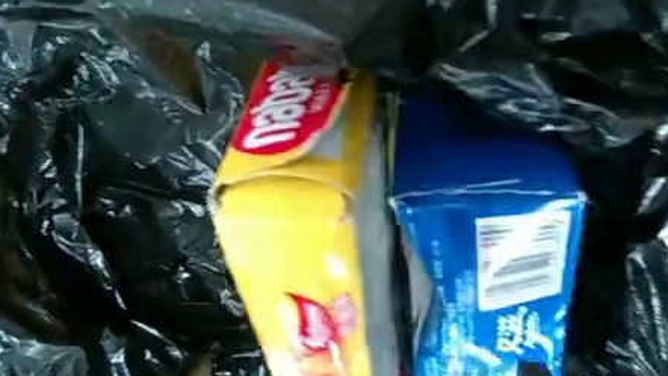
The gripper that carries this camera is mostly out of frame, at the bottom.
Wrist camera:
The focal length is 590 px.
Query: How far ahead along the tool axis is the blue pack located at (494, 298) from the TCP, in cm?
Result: Around 2.6cm.
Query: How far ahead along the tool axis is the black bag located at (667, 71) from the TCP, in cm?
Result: Around 1.1cm.
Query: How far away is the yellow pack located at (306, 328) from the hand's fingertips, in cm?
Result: Around 2.3cm.
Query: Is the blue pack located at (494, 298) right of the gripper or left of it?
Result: Right.
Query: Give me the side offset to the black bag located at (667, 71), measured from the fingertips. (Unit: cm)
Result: 8.0cm right.
